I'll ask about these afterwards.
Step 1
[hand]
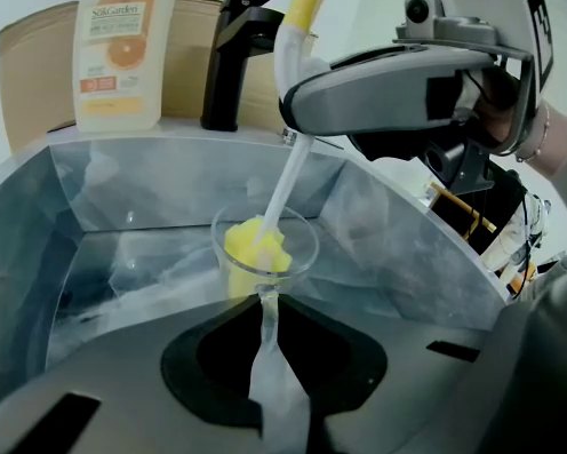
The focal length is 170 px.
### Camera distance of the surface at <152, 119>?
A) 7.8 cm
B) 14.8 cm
B

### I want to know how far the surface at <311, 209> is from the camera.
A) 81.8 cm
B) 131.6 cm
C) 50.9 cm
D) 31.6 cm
D

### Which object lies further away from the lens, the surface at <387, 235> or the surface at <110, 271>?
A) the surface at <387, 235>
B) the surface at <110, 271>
A

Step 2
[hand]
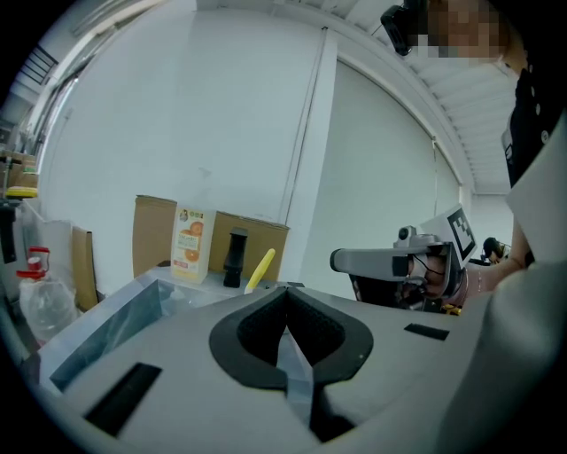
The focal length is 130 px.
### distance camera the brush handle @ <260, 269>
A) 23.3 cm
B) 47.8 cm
A

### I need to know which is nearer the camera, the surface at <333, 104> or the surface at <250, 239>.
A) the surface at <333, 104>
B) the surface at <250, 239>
B

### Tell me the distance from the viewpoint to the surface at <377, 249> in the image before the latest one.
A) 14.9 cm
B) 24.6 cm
B

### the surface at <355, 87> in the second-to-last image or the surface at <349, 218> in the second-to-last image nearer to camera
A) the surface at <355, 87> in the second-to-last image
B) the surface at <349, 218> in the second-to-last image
A

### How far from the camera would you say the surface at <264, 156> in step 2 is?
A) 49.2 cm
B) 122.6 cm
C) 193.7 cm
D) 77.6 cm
A

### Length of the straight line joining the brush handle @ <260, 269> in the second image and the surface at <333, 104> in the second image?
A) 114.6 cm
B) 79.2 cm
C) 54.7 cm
A

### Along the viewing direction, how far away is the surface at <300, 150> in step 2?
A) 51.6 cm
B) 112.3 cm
A

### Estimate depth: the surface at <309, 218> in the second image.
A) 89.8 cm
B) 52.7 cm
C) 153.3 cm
B

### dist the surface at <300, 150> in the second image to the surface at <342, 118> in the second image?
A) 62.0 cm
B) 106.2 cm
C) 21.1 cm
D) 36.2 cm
A

